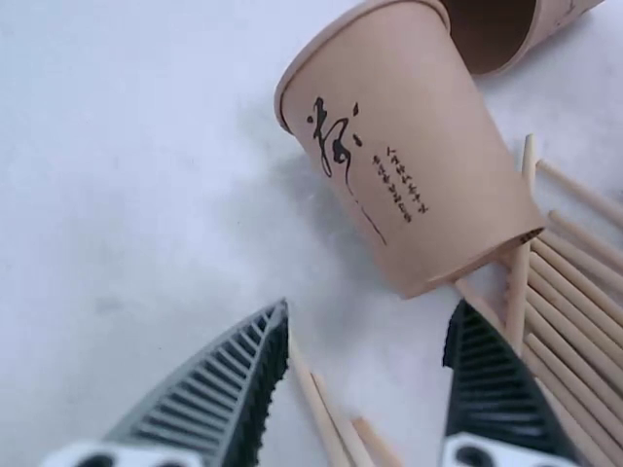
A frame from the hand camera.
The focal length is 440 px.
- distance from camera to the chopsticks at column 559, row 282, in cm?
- 15.3 centimeters.
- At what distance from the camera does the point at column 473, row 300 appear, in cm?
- I'd say 15.5 centimeters.
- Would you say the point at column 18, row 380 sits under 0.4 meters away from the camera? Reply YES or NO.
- YES
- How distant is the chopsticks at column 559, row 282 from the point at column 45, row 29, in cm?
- Straight line: 27.1 centimeters.
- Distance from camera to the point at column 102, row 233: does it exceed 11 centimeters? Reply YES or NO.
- YES
